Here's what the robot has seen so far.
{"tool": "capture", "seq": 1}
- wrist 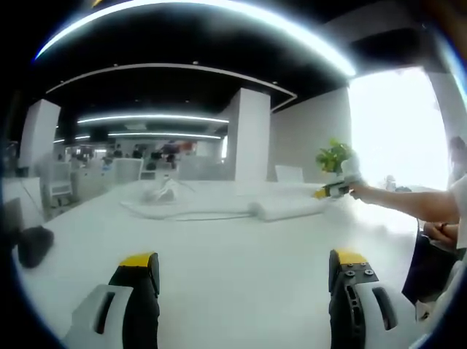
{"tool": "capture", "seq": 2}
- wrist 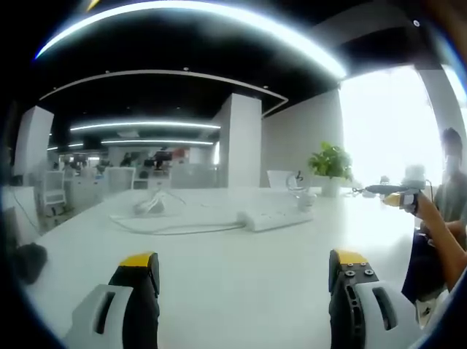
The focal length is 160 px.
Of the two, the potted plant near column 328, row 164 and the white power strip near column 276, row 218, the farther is the potted plant.
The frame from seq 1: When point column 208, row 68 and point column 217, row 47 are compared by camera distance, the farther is point column 208, row 68.
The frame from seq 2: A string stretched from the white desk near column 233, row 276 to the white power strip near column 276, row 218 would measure 0.2 m.
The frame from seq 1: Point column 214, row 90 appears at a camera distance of 2.9 m.
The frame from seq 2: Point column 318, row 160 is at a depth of 1.0 m.
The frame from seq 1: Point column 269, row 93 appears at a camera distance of 2.9 m.
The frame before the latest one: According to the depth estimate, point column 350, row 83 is 1.3 m from the camera.
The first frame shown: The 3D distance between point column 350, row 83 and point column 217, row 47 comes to 1.9 m.
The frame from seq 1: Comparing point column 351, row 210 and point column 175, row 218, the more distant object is point column 351, row 210.
